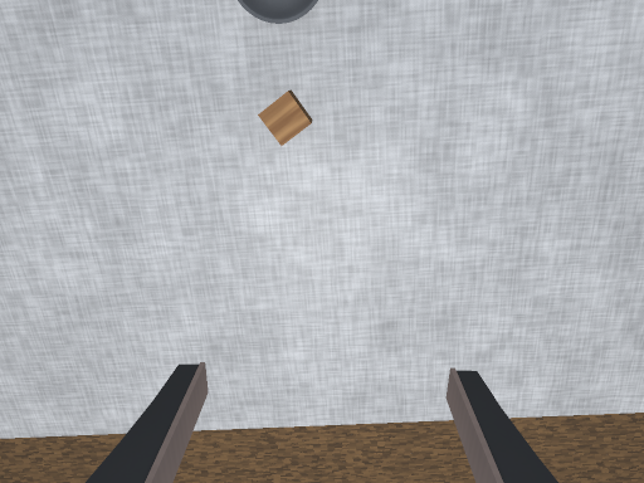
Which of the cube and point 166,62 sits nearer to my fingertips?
cube
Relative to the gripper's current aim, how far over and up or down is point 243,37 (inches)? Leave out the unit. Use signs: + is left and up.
+3.1, +4.3
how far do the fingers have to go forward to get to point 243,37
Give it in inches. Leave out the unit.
12.9
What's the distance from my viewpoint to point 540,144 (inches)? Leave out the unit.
16.2
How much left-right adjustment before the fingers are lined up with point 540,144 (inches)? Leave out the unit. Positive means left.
-8.0
